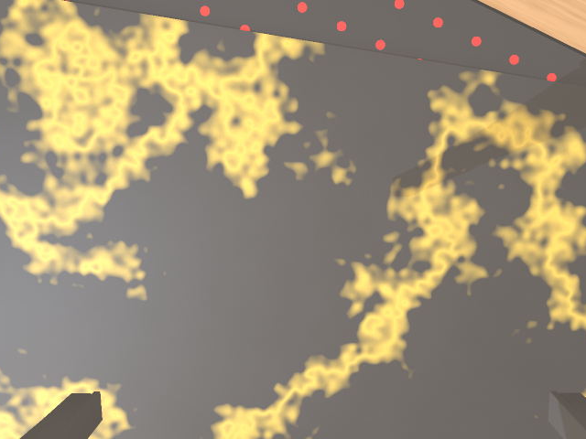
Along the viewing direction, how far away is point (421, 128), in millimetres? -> 224 millimetres
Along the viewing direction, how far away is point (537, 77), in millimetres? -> 221 millimetres
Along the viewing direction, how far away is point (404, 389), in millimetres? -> 244 millimetres
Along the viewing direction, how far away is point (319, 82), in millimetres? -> 222 millimetres
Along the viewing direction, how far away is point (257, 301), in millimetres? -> 238 millimetres
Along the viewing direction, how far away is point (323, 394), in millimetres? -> 245 millimetres
